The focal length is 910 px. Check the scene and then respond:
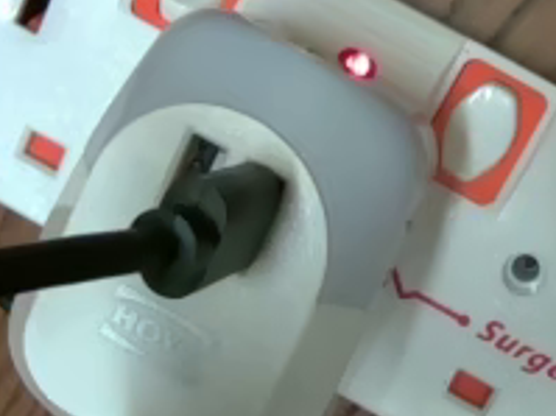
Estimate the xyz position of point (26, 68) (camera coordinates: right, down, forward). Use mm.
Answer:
(-42, -24, 170)

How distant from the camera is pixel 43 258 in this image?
0.090m

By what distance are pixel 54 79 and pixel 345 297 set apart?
0.072m

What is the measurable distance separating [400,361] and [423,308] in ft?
0.035

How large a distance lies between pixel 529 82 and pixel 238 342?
0.216 feet

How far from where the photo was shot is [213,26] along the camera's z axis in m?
0.131

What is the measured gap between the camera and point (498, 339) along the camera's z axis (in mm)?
150

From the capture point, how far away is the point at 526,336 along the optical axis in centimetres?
14.8

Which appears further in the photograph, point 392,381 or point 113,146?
point 392,381

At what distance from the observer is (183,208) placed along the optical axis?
0.349 ft

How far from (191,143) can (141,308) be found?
0.96 inches

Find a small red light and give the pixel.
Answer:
[361, 62]

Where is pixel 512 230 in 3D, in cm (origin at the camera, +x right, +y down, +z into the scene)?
(3.9, 0.4, 14.8)

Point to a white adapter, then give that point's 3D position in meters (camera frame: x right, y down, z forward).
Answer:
[149,378], at (-0.018, 0.025, 0.134)

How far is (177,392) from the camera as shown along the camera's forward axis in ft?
0.434

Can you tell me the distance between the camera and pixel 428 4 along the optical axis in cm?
17.3

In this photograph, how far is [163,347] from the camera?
13.1 centimetres

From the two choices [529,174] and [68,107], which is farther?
[68,107]
